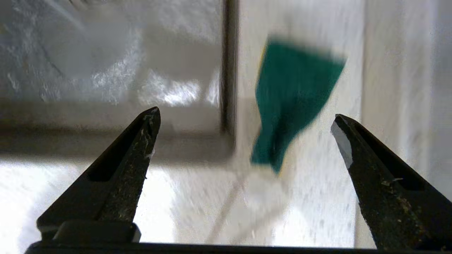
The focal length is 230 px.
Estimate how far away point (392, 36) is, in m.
0.184
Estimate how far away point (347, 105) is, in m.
0.192
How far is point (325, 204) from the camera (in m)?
0.190
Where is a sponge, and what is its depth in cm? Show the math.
Pixel: (293, 102)
Endpoints: (270, 166), (307, 48)
Apparent size = sqrt((307 - 270)**2 + (166 - 48)**2) = 124 px
Physical size ~ 10.5 cm
Distance from the camera = focal length * physical size / apparent size = 230 * 10.5 / 124 = 19.5 cm
